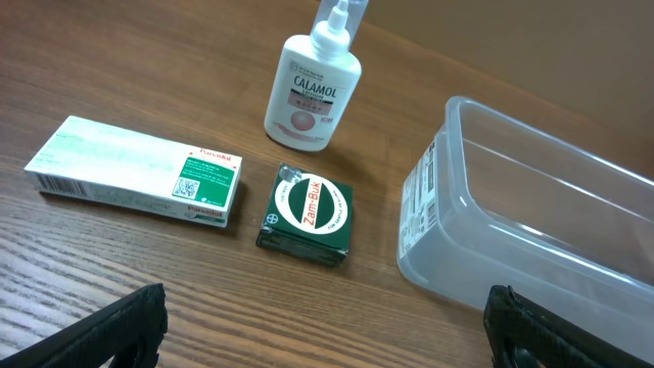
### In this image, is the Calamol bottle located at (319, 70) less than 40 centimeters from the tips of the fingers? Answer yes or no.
yes

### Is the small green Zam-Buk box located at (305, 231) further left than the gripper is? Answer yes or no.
yes

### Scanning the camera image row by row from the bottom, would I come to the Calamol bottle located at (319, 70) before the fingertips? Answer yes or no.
no

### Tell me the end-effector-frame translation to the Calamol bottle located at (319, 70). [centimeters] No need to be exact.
left by 1; up by 4; forward by 18

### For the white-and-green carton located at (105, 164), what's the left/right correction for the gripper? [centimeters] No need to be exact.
left by 14

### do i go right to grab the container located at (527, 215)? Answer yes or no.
yes

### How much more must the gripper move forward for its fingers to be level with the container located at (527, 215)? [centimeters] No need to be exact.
22

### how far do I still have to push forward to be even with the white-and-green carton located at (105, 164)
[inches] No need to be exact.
5

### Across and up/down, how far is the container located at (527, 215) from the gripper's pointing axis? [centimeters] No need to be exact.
right by 20; down by 10

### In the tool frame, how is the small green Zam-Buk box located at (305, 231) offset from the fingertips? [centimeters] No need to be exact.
left by 1; down by 6; forward by 12

